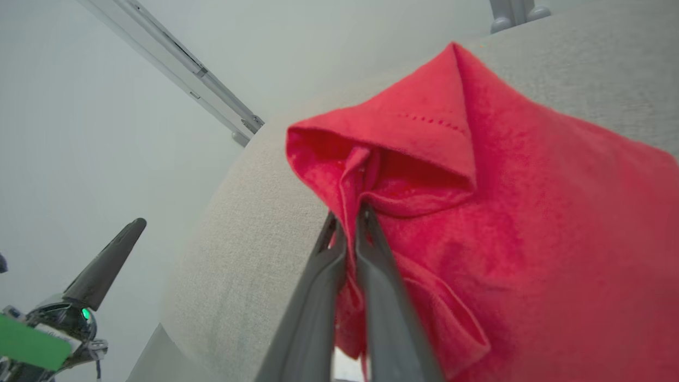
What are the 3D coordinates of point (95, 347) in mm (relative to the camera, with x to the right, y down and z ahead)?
(-208, 134, 218)

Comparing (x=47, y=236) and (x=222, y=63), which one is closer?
(x=47, y=236)

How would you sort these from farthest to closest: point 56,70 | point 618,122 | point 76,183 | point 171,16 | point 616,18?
1. point 171,16
2. point 76,183
3. point 56,70
4. point 616,18
5. point 618,122

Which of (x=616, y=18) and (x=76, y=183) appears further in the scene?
(x=76, y=183)

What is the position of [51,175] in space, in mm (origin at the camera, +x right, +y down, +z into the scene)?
(-787, -43, 695)

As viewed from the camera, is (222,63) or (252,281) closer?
(252,281)

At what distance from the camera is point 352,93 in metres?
0.436

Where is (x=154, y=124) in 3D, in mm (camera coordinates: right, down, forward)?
(-605, -218, 864)

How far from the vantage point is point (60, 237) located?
72.7 centimetres

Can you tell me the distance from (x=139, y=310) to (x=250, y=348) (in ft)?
2.739

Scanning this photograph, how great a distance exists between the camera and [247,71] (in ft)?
3.243

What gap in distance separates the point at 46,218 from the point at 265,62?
0.786 m

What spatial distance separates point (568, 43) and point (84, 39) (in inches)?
41.01

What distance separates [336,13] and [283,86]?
1.209 feet

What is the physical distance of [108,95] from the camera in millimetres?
754

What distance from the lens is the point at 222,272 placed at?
0.351 m

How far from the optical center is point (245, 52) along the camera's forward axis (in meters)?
0.911

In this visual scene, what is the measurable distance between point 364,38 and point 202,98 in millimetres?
715

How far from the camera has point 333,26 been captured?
0.709m

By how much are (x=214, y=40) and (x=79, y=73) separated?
406mm

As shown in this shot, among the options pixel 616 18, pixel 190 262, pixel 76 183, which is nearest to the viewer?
pixel 616 18

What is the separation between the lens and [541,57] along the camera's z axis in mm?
261

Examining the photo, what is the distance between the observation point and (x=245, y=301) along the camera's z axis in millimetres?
298
